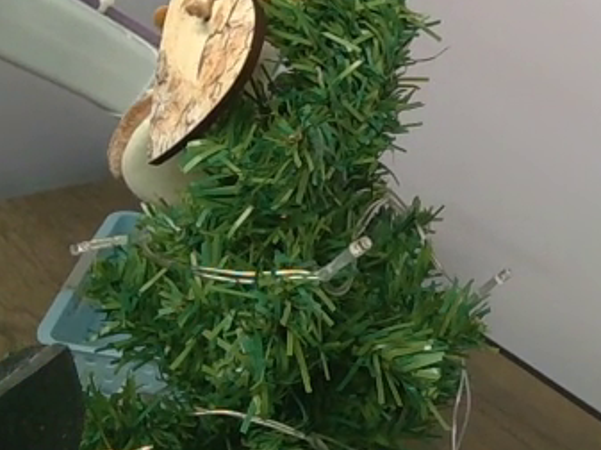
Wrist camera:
fingertips to the wooden heart at column 207, row 54 (centimetres): 18
